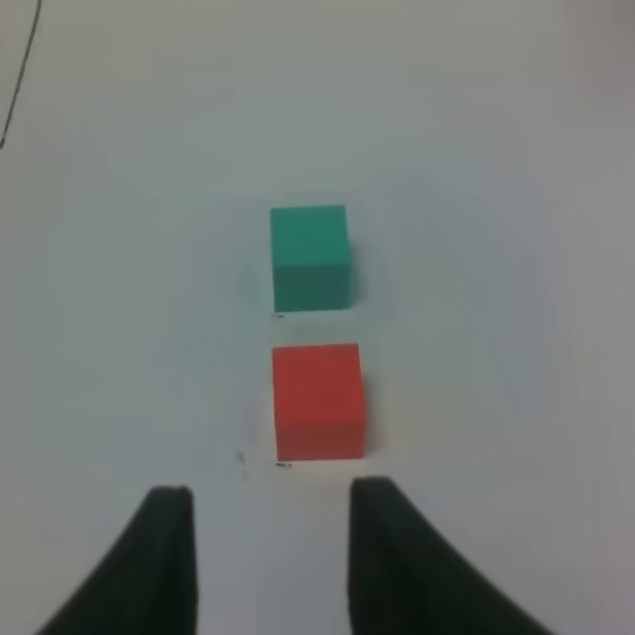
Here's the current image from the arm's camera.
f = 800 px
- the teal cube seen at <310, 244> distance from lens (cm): 40
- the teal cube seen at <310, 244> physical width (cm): 4
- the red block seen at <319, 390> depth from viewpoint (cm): 35
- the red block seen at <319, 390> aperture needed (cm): 4
